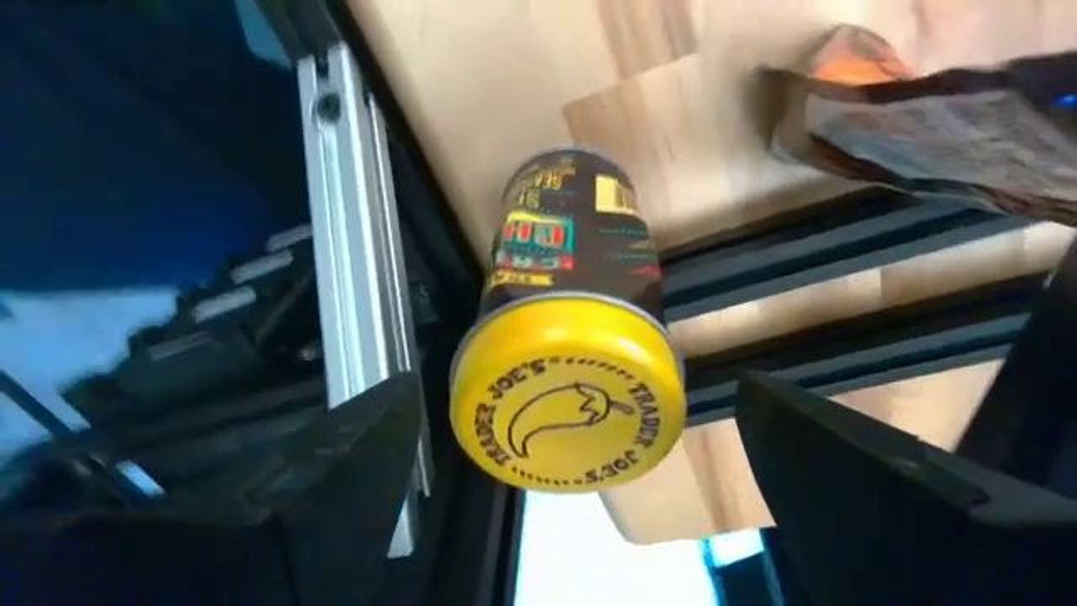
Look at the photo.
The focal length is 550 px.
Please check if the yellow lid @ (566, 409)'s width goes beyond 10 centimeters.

no

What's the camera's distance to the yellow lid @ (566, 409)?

about 10.8 centimeters

